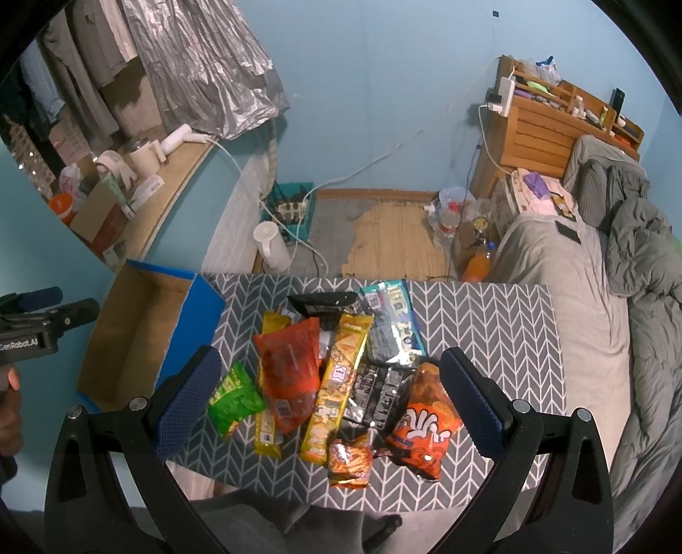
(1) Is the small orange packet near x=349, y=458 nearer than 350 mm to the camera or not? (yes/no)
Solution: Yes.
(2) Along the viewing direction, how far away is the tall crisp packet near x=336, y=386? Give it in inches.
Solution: 12.4 in.
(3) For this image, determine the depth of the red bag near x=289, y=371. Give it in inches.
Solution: 12.2 in.
